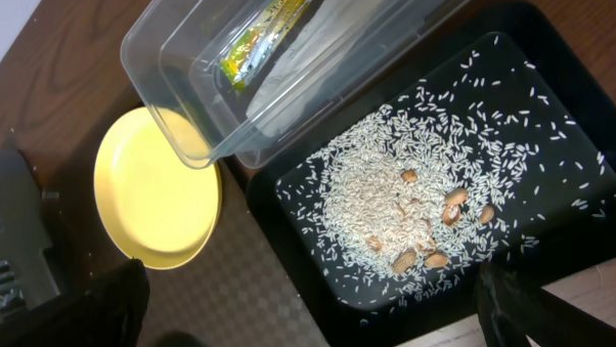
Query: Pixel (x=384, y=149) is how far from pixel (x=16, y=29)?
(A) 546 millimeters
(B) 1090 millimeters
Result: (A) 546 millimeters
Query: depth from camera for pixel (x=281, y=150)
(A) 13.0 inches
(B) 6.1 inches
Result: (A) 13.0 inches
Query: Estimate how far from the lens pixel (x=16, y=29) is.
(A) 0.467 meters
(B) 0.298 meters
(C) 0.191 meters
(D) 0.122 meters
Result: (A) 0.467 meters
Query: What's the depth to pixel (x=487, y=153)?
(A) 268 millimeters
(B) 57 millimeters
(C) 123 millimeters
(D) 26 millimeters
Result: (A) 268 millimeters
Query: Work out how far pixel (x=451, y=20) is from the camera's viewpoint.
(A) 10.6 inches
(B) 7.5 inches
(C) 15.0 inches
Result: (A) 10.6 inches
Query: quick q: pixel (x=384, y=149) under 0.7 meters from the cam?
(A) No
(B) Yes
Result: (B) Yes
